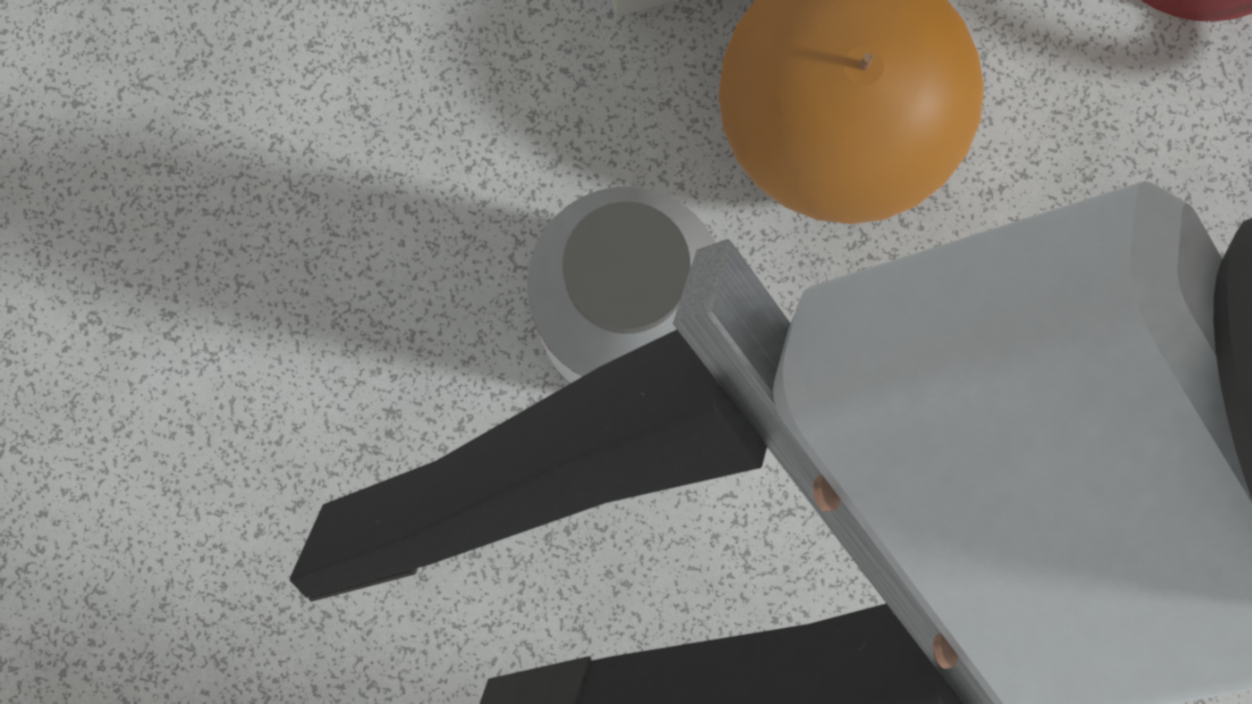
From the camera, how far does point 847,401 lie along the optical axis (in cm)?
27.0

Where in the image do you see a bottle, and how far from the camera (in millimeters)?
(611, 275), 503 millimeters

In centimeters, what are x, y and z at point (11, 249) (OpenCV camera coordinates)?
(-18.1, -3.0, 63.4)

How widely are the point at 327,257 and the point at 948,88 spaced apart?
188 millimetres

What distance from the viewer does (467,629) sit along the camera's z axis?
62.5 cm

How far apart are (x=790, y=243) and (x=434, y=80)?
116 mm

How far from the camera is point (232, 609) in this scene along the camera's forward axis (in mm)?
626

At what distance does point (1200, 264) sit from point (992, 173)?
0.38 m

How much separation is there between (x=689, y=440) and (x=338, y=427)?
1.178ft

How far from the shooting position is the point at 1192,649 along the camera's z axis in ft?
0.94

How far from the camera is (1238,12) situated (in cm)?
63.1

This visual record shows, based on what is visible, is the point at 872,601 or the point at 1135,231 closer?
the point at 1135,231

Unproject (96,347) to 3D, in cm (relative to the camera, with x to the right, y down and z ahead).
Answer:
(-15.5, -0.1, 63.2)

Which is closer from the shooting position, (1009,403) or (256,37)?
(1009,403)

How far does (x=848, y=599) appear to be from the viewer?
0.63 metres

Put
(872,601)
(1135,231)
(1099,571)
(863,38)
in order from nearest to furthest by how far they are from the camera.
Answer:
(1135,231) → (1099,571) → (863,38) → (872,601)

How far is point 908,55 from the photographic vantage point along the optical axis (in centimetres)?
57.2

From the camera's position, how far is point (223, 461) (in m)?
0.63
